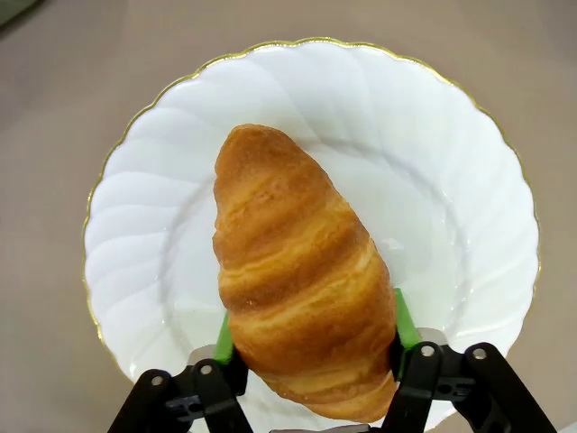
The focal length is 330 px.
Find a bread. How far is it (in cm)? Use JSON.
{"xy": [307, 297], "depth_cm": 10.4}
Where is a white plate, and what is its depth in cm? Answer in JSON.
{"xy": [425, 169], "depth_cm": 12.2}
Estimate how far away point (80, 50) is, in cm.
12.1
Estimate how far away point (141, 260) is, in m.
0.14
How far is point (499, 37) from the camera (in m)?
0.11
